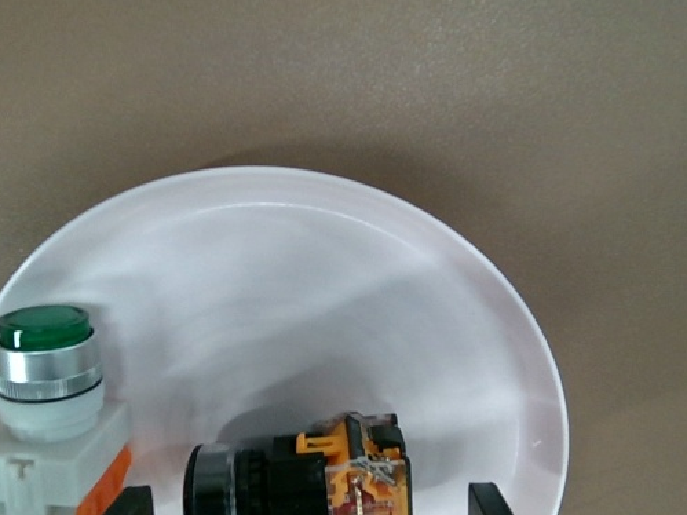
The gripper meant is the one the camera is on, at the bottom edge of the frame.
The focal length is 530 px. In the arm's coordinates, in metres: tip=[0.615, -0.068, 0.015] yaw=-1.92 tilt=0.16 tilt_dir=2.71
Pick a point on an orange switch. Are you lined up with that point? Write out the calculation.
Orange switch: at (302, 504)
Where the gripper would land: (310, 493)
Offset right in the picture: about -0.003 m
Offset up in the picture: about 0.001 m
Picture right, in the arm's axes = (cos(yaw), sin(yaw)) = (cos(-1.92), sin(-1.92)) = (-0.342, -0.940)
Picture up, in the arm's axes = (-sin(yaw), cos(yaw)) = (0.940, -0.342)
Move = offset right * picture right + offset up * picture up = -0.003 * (-0.342, -0.940) + 0.001 * (0.940, -0.342) = (0.002, 0.002) m
Target = tip + move = (0.615, -0.068) + (0.002, 0.002) = (0.617, -0.066) m
Length of the move = sqrt(0.002^2 + 0.002^2) = 0.003 m
Lined up (within 0.02 m)? 0.003 < 0.02, so yes
